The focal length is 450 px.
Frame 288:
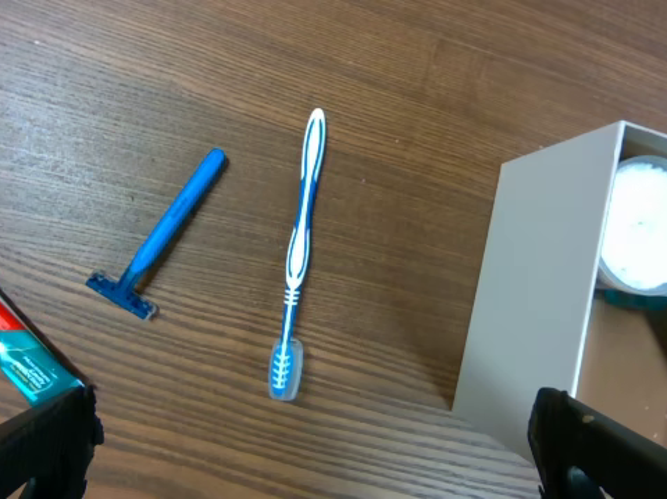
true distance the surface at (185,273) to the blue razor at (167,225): 3.4 centimetres.
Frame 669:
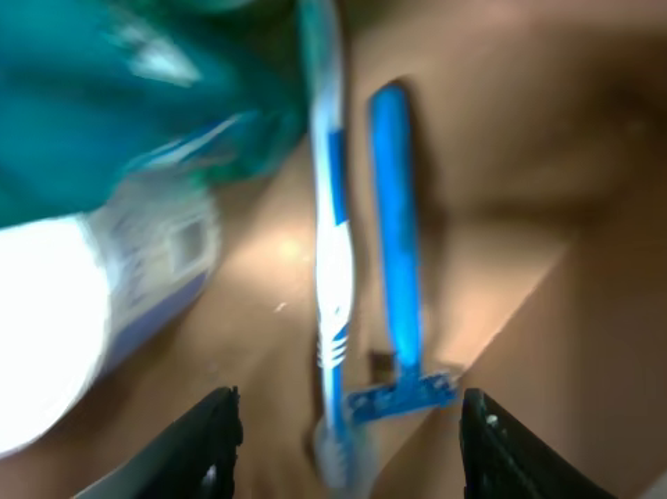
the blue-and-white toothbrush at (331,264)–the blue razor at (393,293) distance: 2.5 centimetres.
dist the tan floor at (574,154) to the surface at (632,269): 4.6 centimetres.
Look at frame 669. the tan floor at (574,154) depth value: 14.7 centimetres.
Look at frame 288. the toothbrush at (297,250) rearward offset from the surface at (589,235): 5.3 centimetres.
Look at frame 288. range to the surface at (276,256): 29.3 centimetres.
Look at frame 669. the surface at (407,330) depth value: 16.7 centimetres.
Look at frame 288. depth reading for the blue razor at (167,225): 26.3 centimetres.
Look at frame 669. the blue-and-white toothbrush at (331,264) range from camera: 16.6 centimetres.
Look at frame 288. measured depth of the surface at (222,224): 28.5 centimetres.
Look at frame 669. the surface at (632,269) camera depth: 12.0 centimetres.
